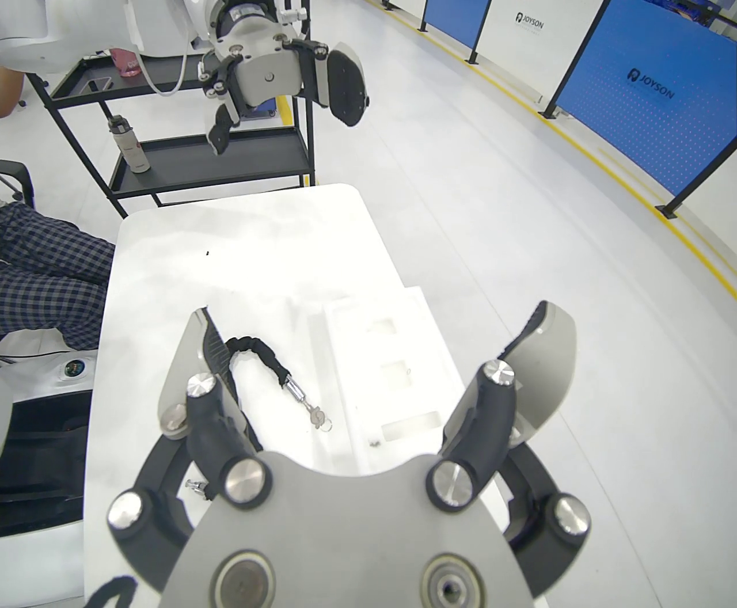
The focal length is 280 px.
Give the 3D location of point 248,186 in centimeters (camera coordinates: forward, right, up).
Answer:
(147.3, -61.1, 56.2)

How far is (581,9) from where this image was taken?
2035 mm

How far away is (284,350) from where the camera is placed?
1.646ft

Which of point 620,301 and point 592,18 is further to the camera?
point 592,18

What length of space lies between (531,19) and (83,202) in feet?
13.079

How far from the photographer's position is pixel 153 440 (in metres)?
0.404

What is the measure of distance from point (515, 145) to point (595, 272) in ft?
4.083

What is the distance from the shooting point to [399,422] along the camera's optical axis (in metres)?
0.426

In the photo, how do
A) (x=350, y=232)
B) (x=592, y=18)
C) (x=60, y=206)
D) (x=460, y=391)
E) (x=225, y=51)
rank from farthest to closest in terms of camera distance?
(x=592, y=18) > (x=60, y=206) > (x=350, y=232) > (x=460, y=391) > (x=225, y=51)

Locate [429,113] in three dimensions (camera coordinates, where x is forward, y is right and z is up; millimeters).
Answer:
(2274, 579, 1493)

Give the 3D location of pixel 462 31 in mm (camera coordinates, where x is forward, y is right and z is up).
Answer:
(3095, 1215, 3100)

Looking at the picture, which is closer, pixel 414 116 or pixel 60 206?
pixel 60 206

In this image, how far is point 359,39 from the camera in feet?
10.240

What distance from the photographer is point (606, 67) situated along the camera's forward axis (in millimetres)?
2037

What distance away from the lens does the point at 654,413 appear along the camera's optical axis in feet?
3.538

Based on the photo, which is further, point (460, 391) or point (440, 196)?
point (440, 196)

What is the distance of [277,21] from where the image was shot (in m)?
0.254

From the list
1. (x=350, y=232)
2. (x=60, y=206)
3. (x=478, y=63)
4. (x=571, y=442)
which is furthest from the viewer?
(x=478, y=63)

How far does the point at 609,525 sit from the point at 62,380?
1753mm

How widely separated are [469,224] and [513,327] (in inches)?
25.97

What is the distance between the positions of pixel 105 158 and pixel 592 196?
327.9 cm

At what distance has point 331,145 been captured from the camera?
1855mm

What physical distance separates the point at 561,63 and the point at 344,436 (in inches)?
141.18
